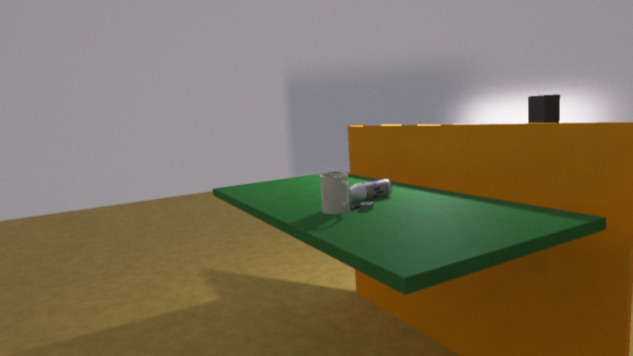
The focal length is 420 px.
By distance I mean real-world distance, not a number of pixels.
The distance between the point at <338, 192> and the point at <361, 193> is 15.0 centimetres.
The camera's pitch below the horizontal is 9 deg.
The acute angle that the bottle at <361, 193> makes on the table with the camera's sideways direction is 31 deg.
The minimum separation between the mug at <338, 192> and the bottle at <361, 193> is 4.4 centimetres.
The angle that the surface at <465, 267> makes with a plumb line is 0 deg.
